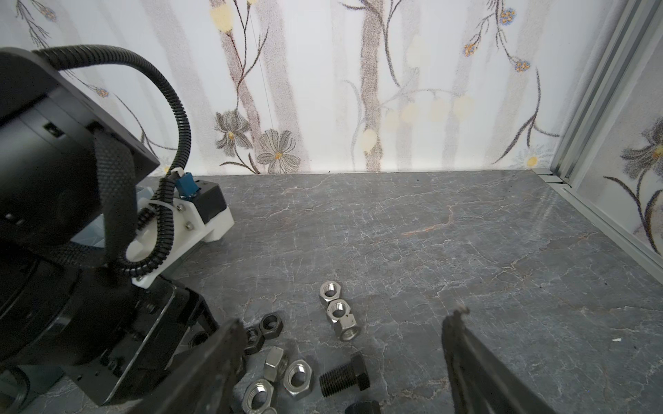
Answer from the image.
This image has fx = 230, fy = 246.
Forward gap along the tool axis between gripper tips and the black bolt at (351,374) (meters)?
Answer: 0.053 meters
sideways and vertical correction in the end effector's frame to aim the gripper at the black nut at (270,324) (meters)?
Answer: left by 0.073 meters, down by 0.135 meters
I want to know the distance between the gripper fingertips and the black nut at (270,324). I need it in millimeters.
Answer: 188 millimeters
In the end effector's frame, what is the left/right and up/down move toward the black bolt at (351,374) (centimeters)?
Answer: right by 1.1 centimeters, down by 12.2 centimeters
